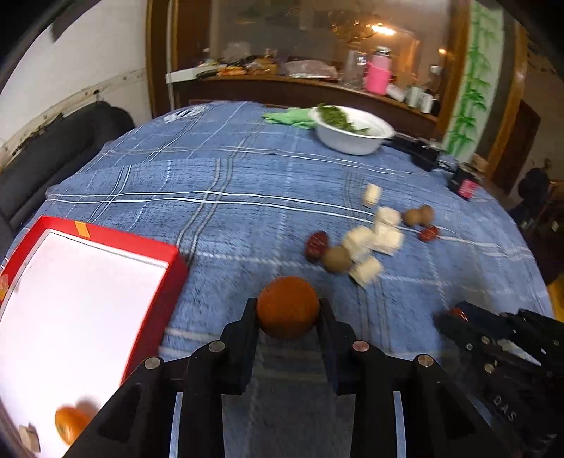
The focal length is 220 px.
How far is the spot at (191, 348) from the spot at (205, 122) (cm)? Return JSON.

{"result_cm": 44.6}

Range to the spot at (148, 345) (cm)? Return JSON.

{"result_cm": 10.3}

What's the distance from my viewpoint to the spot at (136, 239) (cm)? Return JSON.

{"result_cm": 14.1}

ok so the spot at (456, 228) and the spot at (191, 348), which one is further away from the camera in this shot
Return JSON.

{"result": "spot at (456, 228)"}

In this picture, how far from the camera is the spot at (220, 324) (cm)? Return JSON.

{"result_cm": 13.2}

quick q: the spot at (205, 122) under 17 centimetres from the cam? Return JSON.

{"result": false}

